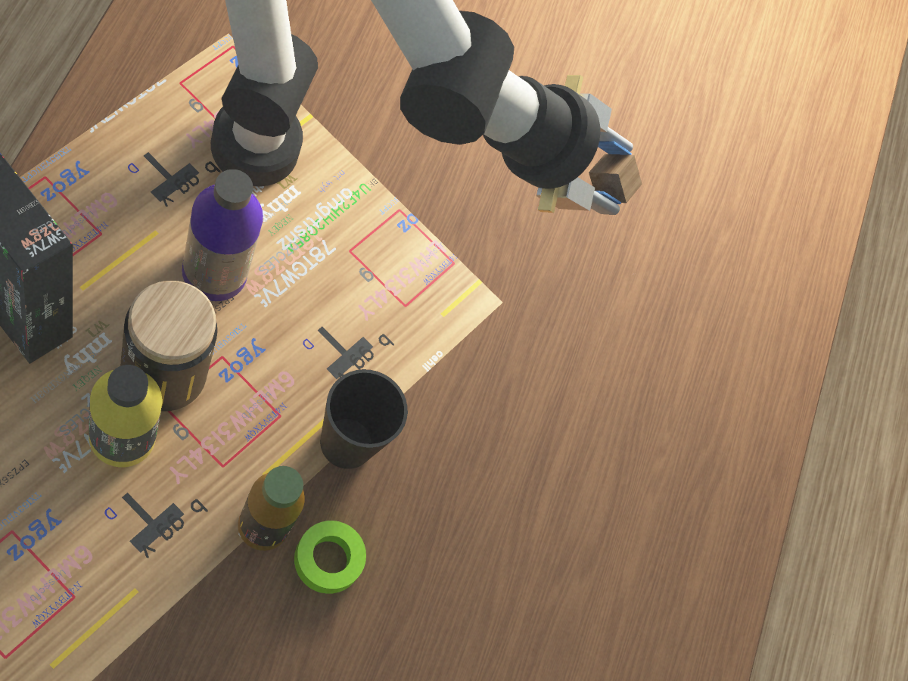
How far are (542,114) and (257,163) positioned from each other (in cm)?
34.5

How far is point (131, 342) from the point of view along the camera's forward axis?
42.26 inches

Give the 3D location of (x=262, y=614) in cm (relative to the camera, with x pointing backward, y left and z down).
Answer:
(-112.2, 15.8, 22.6)

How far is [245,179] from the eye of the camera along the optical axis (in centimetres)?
108.9

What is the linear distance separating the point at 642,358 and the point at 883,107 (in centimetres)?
44.9

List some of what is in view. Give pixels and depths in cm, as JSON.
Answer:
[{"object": "cup", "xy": [361, 417], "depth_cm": 119.4}]

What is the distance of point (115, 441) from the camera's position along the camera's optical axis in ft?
3.538

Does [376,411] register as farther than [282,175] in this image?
No

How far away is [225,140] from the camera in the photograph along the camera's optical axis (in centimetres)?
124.2

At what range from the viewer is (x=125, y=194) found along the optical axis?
4.050ft

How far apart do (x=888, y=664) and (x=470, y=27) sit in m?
1.596

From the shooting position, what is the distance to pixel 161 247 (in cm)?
122.4

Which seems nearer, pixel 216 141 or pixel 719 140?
pixel 216 141

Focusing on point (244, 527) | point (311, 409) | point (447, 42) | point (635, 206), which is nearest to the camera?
point (447, 42)

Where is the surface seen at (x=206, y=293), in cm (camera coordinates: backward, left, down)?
(-120.3, 21.9, -4.2)

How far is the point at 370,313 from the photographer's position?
125.1 cm

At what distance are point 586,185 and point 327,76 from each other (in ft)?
1.217

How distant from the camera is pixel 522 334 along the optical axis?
1283mm
